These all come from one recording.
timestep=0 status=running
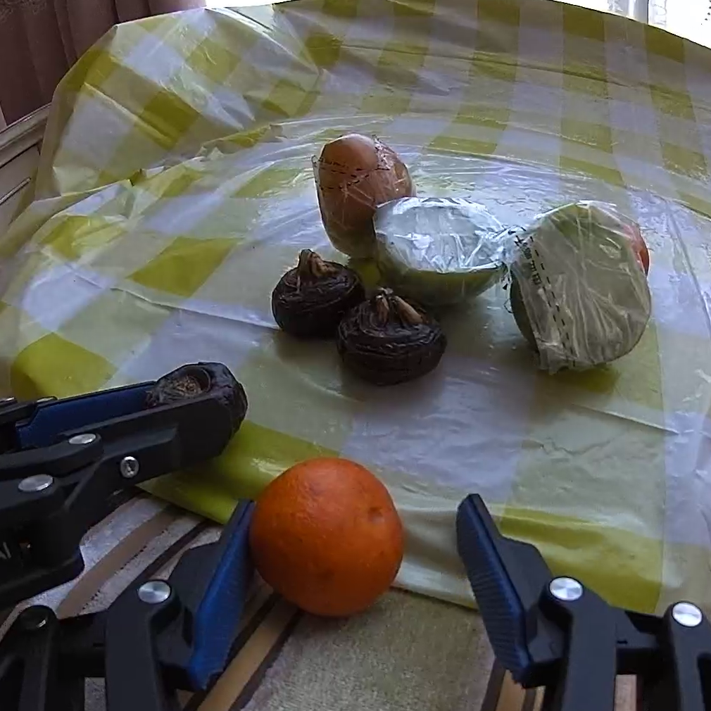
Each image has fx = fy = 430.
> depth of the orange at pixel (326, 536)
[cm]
~9.6cm.
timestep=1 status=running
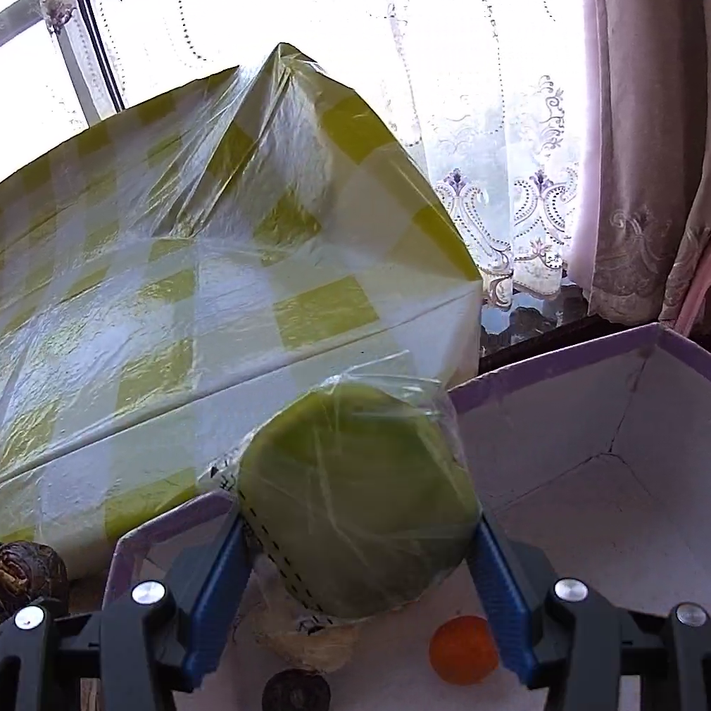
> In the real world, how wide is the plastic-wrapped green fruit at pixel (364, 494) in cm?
~5.4cm.
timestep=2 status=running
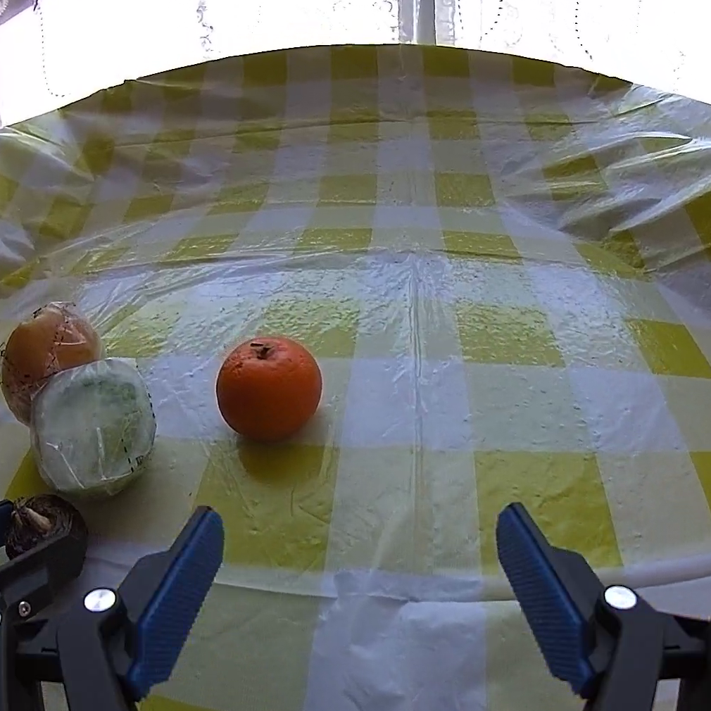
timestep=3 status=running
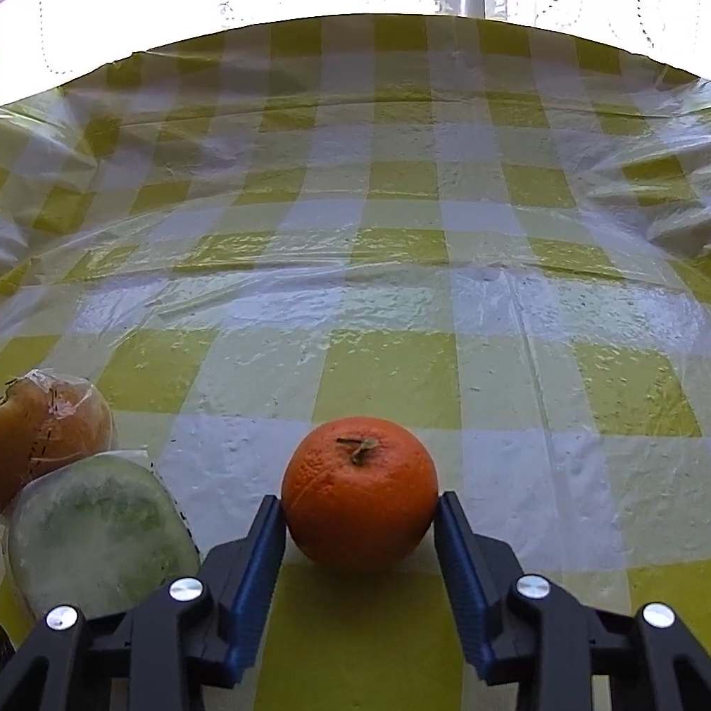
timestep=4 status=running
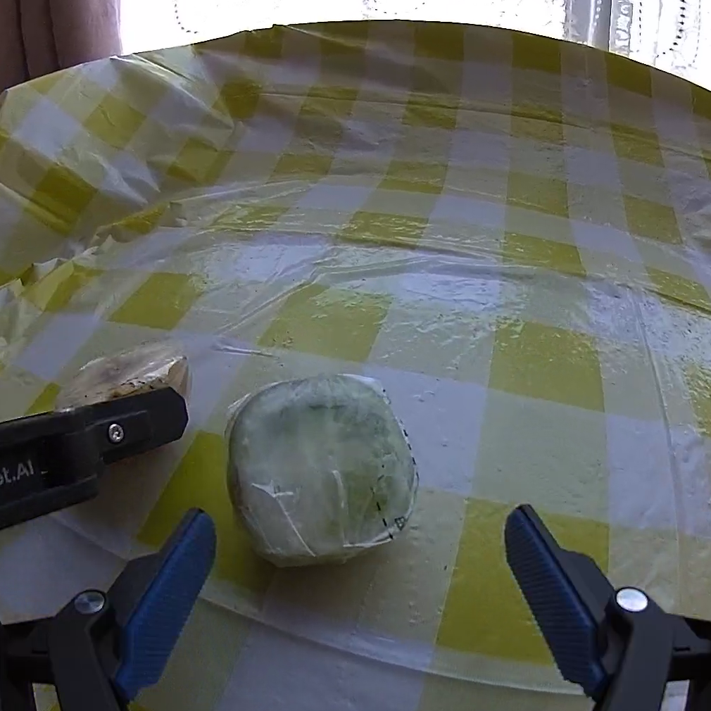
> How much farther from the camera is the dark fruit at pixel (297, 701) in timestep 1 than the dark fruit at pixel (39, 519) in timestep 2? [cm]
5.9cm.
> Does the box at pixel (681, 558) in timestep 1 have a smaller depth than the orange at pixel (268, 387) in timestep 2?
No.
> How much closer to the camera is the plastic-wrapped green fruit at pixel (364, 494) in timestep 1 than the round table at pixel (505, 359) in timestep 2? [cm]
11.7cm.
